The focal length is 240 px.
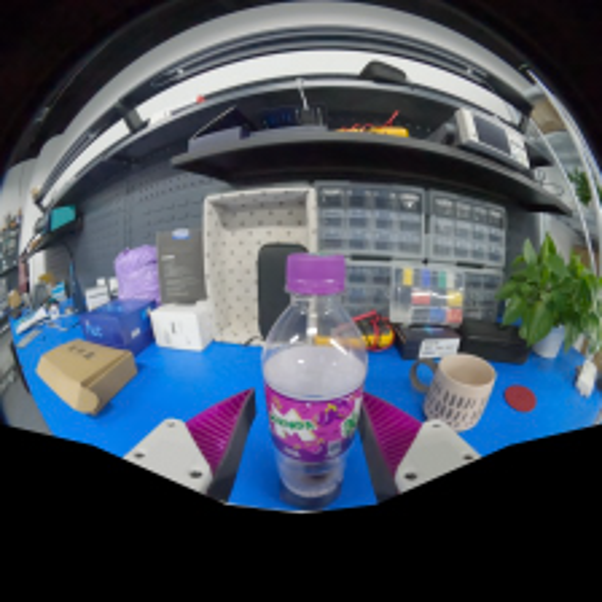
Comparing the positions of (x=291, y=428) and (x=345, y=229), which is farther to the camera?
(x=345, y=229)

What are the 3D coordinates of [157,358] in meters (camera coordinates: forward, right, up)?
(0.457, -0.334, -0.136)

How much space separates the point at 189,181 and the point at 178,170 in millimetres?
82

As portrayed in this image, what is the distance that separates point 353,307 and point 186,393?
424mm

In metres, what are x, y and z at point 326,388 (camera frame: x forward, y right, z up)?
(0.106, 0.012, -0.042)

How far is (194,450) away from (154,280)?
24.67 inches

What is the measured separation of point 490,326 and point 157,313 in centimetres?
80.1

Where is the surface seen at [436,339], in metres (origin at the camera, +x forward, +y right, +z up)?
(0.431, 0.283, -0.084)

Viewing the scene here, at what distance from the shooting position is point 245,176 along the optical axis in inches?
26.49

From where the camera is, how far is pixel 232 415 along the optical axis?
0.118m

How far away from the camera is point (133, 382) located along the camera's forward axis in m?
0.353

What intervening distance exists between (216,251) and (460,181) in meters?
0.738

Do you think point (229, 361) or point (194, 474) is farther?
point (229, 361)

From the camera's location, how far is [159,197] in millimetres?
735

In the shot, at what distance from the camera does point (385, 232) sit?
51.4 cm

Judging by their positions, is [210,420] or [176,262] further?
[176,262]

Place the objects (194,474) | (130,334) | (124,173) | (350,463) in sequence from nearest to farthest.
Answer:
(194,474) → (350,463) → (130,334) → (124,173)

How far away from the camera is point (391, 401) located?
33.1cm

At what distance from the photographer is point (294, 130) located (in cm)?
43.9

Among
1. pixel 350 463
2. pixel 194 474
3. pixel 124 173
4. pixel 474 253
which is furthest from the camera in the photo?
pixel 124 173

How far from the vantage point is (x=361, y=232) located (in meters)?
0.524

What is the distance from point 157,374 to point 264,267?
32.2 centimetres

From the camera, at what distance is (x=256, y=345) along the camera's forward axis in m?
0.538
